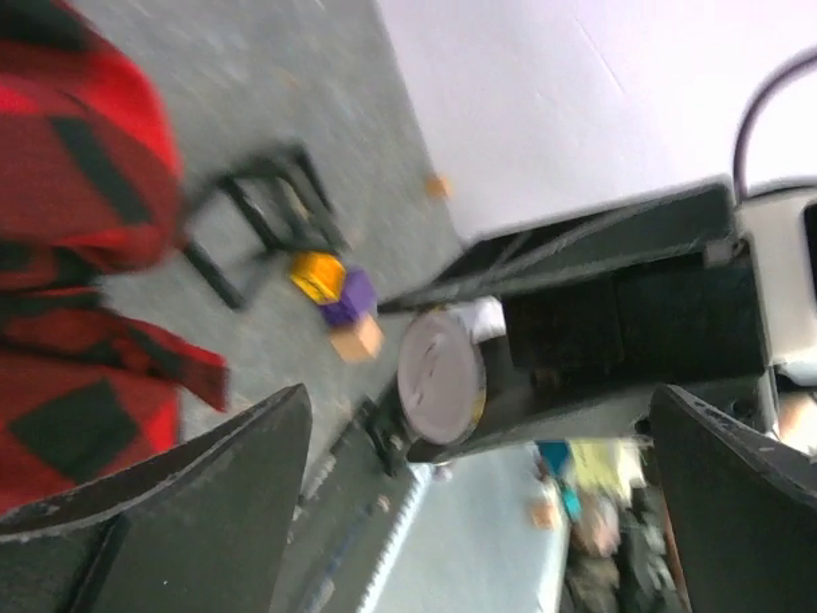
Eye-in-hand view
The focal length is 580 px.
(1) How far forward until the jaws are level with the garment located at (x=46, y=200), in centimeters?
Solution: 4 centimeters
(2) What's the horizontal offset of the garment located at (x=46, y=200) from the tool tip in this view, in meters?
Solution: left by 0.12 meters
